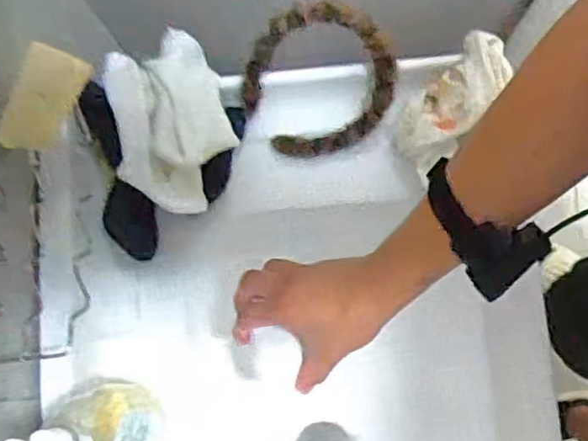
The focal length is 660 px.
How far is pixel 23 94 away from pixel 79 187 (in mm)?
86

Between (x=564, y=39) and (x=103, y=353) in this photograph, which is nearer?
(x=564, y=39)

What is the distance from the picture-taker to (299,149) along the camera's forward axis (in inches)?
27.40

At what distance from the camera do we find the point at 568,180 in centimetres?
44.7

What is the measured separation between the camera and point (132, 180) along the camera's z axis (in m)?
0.648

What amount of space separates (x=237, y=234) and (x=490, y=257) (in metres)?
0.284

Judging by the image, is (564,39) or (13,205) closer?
(564,39)

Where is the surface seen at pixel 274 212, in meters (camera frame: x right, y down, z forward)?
(-0.019, -0.008, 0.692)

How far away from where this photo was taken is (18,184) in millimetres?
579

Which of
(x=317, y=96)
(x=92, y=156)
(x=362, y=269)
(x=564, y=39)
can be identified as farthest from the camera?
(x=317, y=96)

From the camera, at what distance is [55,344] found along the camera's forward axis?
0.618m

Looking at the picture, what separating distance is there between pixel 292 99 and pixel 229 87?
6.4cm

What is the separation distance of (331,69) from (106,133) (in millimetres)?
225

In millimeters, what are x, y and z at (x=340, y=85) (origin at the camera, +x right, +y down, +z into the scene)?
(48, -135, 680)

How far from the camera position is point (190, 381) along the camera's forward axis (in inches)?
28.64

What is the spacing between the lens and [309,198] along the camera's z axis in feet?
2.270

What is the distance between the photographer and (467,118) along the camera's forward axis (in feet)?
2.029

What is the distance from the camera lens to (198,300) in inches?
28.24

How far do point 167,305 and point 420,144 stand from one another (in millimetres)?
310

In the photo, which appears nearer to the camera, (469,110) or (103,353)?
(469,110)

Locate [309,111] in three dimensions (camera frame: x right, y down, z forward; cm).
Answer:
(1.6, -11.0, 68.9)

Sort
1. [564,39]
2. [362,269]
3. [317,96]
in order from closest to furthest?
[564,39] < [362,269] < [317,96]

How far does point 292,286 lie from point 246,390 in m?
0.233
